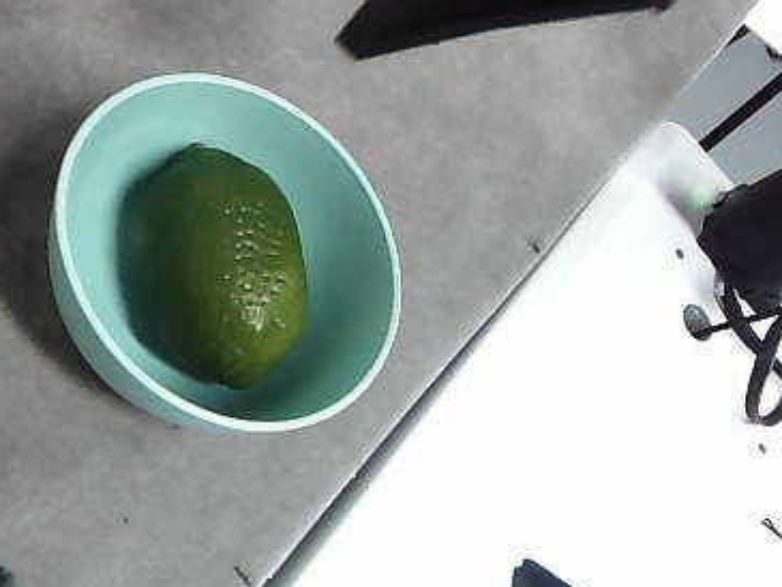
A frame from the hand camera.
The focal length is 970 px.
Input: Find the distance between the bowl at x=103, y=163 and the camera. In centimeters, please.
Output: 32 cm from the camera.
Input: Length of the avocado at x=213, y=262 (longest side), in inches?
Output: Probably 3 in.
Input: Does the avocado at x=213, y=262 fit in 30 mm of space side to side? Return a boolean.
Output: false
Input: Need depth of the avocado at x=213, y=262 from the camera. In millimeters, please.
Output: 301 mm, roughly.
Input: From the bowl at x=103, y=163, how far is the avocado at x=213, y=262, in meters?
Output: Roughly 0.05 m.
